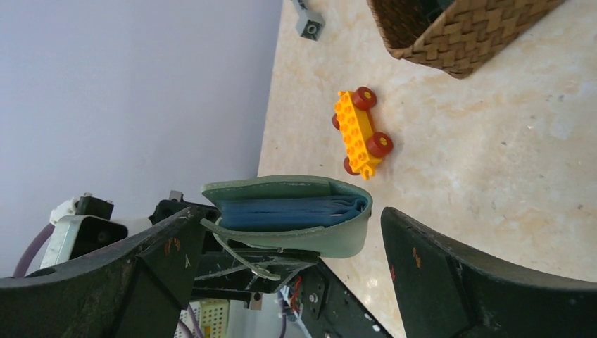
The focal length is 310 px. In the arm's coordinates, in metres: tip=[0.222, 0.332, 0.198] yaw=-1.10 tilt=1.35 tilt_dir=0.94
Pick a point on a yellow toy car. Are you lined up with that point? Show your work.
Yellow toy car: pixel (360, 132)
Going straight down, the gripper lands at: (505, 219)
Gap right in the image ≈ -0.128 m
Gap up in the image ≈ 0.100 m
Image right, in the arm's axes = (cos(yaw), sin(yaw)) = (cos(-1.10), sin(-1.10)) = (0.454, -0.891)
Image up, in the arm's axes = (-sin(yaw), cos(yaw)) = (0.891, 0.454)
Move = gap right × image right + gap up × image up = -0.128 × (0.454, -0.891) + 0.100 × (0.891, 0.454) = (0.031, 0.159) m
Target = tip + move = (0.222, 0.332) + (0.031, 0.159) = (0.253, 0.491) m
Distance to move = √(0.031² + 0.159²) = 0.162 m
Lined up (within 0.02 m)? 0.162 ≥ 0.02, so no
